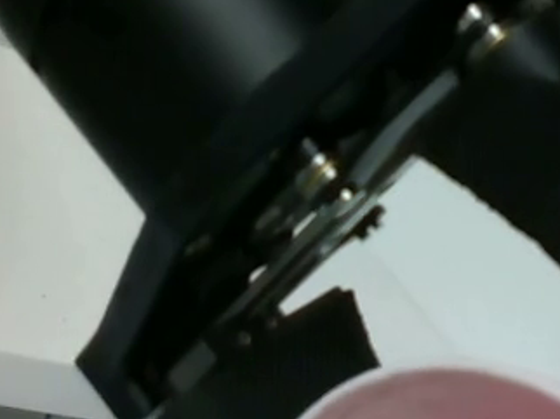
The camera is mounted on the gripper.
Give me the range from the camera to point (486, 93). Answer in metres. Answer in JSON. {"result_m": 0.133}
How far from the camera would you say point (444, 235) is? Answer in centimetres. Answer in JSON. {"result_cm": 75.0}
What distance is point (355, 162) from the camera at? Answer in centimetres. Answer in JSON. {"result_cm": 14.5}
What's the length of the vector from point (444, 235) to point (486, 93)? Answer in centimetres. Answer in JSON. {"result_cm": 62.5}
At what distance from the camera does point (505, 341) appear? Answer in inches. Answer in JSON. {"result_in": 26.7}
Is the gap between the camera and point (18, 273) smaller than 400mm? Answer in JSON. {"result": false}
